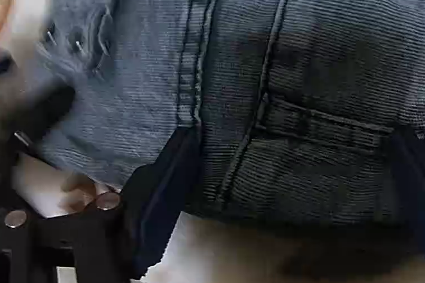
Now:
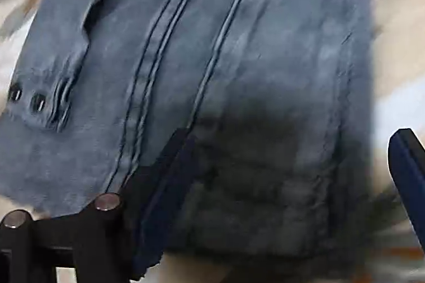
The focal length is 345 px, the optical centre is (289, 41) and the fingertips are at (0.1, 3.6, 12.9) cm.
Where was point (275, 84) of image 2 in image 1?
[375, 2]
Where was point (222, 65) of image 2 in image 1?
out of view
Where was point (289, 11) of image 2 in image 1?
out of view
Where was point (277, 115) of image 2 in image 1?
[379, 42]
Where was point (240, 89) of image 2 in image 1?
[329, 10]
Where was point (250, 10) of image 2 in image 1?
out of view
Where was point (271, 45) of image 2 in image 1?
out of view
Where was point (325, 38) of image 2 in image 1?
out of view
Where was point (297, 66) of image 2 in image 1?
out of view
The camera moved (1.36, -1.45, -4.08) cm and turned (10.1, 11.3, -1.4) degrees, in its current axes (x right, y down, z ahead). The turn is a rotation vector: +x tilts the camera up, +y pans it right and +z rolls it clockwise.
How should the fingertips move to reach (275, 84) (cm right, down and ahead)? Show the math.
In image 1: (375, 2)
Lens distortion: small
Without the rotation = (375, 2) rotated by (-10.1, -11.3, 1.4) degrees = (305, 65)
Parallax in x = 305 − 275 = 30 px
Pixels from centre = 305 − 289 = 16 px
Depth = (focal length × move right − pixels from centre × move ahead) ÷ parallax = (345 × 1.36 − 16 × (-4.08)) ÷ 30 = (469.2 − (-65.28)) ÷ 30 = 534.48 ÷ 30 = 17.8 cm
Right of the camera = (x − centre x) × depth ÷ focal length = (275 − 289) × 17.8 ÷ 345 = -0.7 cm
Down from the camera = (y − centre y) × depth ÷ focal length = (84 − 41) × 17.8 ÷ 345 = 2.2 cm
From the fingertips = (right, down, depth) − fingertips = (-0.7, 2.2, 17.8) − (0.1, 3.6, 12.9) = (-0.8, -1.4, 4.9) cm
Between the fingers? no
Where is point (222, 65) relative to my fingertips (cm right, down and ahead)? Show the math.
In image 1: out of view, so can't triangulate
Depth by eye ≈ 17.2 cm
Right of the camera = (x − centre x) × depth ÷ focal length = (222 − 289) × 17.2 ÷ 345 = -3.3 cm
Down from the camera = (y − centre y) × depth ÷ focal length = (65 − 41) × 17.2 ÷ 345 = 1.2 cm
From the fingertips = (right, down, depth) − fingertips = (-3.3, 1.2, 17.2) − (0.1, 3.6, 12.9) = (-3.4, -2.4, 4.3) cm
Between the fingers? no
